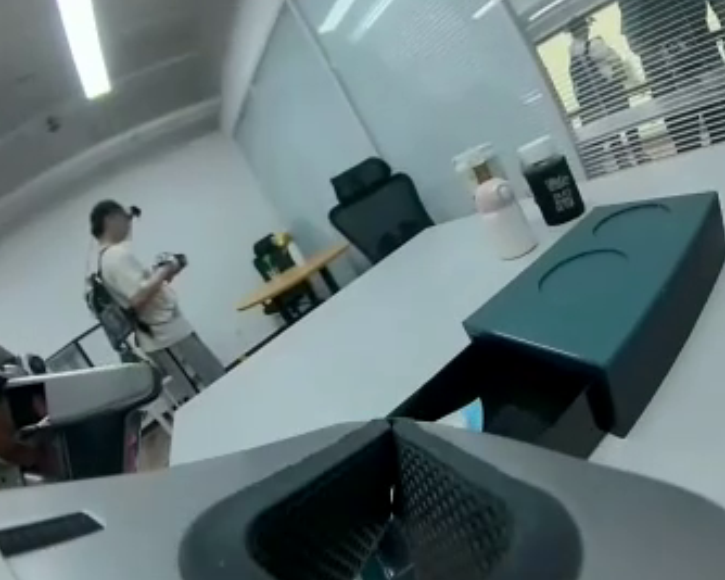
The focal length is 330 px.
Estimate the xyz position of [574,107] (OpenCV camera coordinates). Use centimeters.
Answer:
(77.4, -66.4, 94.9)

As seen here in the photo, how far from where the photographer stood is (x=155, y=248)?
316.7cm

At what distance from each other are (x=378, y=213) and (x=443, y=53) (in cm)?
83.7

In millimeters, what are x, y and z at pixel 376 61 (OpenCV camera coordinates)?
(56, -1195, 1485)

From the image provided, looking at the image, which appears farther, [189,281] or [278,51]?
[189,281]

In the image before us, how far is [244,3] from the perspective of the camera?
1.93m

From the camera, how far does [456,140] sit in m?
1.42

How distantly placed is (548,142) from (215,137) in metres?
3.89

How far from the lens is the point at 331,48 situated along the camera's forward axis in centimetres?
165.8

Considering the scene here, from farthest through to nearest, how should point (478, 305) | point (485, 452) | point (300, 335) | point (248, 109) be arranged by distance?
point (248, 109)
point (300, 335)
point (478, 305)
point (485, 452)

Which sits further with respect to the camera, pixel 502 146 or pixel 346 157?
pixel 346 157

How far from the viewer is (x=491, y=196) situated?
48.8 cm

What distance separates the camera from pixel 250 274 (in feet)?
11.92

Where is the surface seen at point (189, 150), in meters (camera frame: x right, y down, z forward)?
(-1.981, -1.527, 3.319)

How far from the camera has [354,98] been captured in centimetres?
175.9

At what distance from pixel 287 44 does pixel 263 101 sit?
2.415 feet

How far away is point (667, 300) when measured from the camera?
0.17 m

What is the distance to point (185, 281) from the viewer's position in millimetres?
3312

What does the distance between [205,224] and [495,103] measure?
10.520ft

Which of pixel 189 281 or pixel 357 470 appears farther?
pixel 189 281

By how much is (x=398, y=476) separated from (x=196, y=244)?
377.0 centimetres

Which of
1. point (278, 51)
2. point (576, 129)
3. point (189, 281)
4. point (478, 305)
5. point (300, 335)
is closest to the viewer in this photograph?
point (478, 305)

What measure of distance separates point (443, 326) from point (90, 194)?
12.965ft
